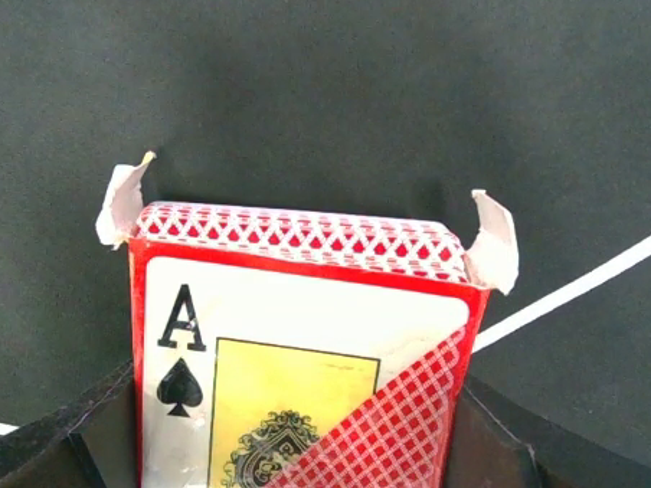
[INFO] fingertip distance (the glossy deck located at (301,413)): 3 cm
